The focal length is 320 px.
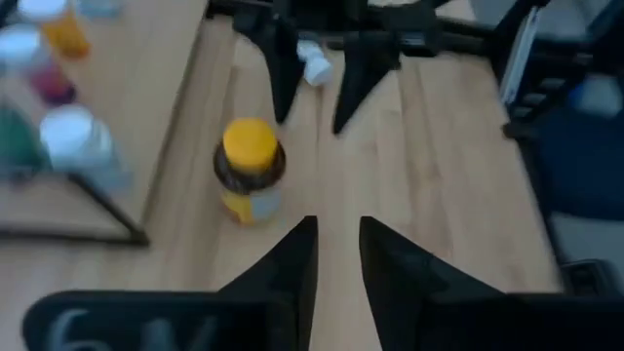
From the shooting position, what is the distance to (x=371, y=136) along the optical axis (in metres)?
0.48

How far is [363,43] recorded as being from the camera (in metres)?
0.22

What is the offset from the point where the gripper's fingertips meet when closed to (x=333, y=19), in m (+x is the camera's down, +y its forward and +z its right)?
(-0.145, 0.140, 0.006)

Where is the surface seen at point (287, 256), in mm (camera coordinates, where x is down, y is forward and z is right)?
(18, 74, -6)

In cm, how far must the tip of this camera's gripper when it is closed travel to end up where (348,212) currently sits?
30.7

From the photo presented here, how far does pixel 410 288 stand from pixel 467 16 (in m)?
0.77

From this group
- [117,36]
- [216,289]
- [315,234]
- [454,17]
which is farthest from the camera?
[454,17]

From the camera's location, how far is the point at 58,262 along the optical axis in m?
0.33

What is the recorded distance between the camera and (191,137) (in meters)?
0.43

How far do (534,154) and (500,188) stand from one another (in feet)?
0.36

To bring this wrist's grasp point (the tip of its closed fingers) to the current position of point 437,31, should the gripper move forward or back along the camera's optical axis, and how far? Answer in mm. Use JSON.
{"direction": "forward", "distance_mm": 113}

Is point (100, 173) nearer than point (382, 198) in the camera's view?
Yes

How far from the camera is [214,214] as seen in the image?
15.05 inches

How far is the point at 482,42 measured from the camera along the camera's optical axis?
24.00 inches

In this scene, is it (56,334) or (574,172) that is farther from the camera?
(574,172)

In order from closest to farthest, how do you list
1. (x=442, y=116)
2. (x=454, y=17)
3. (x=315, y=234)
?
(x=315, y=234) → (x=442, y=116) → (x=454, y=17)

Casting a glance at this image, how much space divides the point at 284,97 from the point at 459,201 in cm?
30.4

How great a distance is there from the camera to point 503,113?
547mm

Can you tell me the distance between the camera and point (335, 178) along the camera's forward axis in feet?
1.42

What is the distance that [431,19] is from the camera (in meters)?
0.21

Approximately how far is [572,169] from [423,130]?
70.2 centimetres

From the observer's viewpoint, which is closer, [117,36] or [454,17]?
[117,36]

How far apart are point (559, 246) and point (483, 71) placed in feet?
1.11

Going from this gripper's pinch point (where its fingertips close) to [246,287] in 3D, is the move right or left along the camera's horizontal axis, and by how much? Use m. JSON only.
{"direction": "left", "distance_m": 0.023}

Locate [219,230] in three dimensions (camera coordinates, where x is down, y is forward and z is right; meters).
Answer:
(0.062, 0.375, -0.112)

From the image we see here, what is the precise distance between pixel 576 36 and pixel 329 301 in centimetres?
76.7

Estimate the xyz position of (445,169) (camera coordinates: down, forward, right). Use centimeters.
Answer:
(-1.4, 47.1, 19.6)
